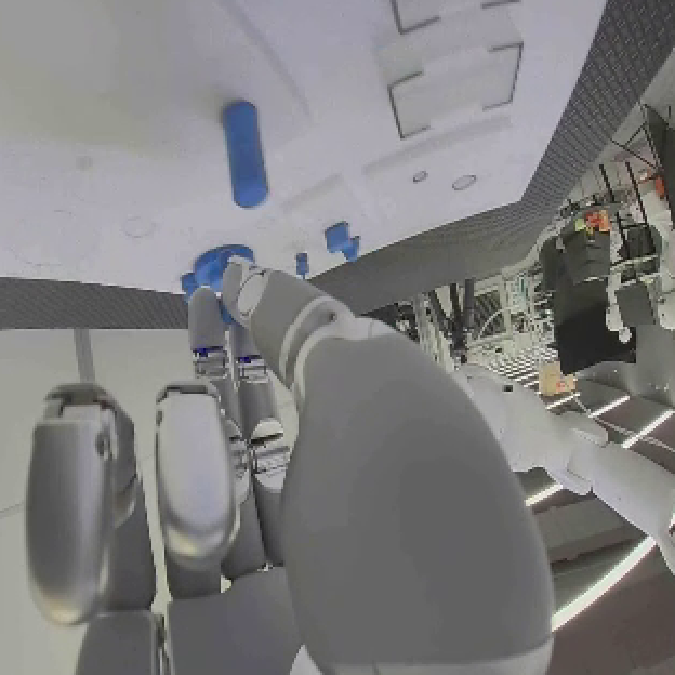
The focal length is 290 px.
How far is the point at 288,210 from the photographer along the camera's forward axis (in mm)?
234

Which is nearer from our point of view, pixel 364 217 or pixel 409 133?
pixel 409 133

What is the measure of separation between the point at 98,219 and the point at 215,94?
114 mm

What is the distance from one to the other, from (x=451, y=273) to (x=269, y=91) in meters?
0.52

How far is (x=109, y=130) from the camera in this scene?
0.10 m

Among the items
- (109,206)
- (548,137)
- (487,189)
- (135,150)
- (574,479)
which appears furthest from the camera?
(574,479)

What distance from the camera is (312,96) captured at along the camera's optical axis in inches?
5.18

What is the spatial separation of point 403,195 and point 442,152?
0.06m

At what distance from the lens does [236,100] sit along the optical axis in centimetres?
11.9

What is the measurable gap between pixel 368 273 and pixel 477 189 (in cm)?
21.9

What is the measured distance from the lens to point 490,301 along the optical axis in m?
2.50

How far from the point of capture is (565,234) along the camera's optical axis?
1.40 metres

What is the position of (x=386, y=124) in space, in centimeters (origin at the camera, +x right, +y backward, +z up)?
(3.0, -16.3, 10.4)

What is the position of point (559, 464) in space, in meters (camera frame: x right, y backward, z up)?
(0.391, -0.408, -0.160)

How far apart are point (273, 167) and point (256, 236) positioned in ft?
0.30

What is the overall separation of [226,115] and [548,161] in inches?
11.11

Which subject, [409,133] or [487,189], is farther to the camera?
[487,189]

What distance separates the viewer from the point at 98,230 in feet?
0.53

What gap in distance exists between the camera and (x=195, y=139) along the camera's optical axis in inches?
5.12

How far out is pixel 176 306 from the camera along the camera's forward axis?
35.3 cm

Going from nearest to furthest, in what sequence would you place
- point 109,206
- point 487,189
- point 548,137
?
point 109,206, point 548,137, point 487,189

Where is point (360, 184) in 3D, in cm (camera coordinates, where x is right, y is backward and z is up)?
(1.8, -21.9, 9.5)

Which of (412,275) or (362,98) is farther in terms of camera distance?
(412,275)
